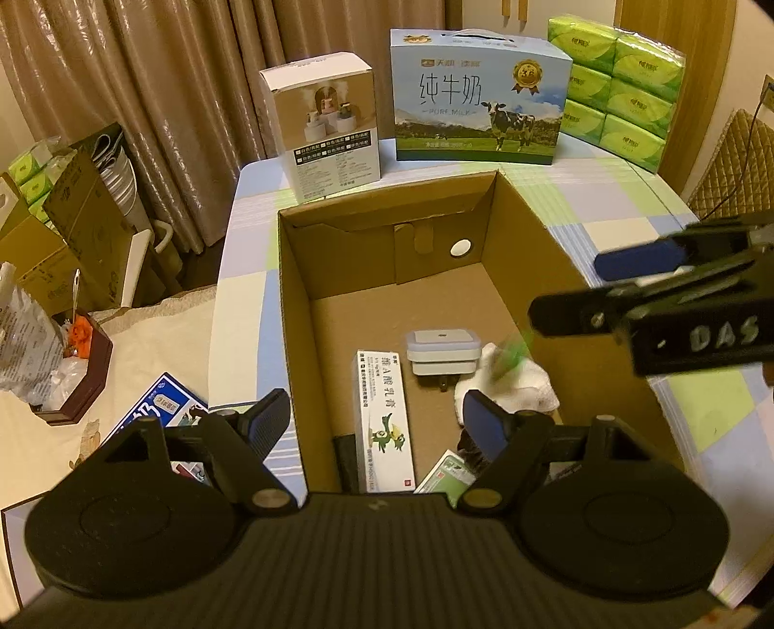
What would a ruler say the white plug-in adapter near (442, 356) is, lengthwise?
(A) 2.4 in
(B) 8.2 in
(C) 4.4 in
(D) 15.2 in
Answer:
A
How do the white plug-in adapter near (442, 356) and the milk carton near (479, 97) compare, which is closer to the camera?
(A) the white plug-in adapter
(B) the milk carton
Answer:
A
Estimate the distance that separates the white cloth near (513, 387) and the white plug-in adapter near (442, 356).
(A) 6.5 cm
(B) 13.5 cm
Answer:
A
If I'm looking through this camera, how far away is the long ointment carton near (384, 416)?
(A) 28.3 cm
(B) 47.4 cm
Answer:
A
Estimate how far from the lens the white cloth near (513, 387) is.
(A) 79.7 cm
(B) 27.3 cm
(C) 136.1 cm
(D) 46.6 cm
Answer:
B
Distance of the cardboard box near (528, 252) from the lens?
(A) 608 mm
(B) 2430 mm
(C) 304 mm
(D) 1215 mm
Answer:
C
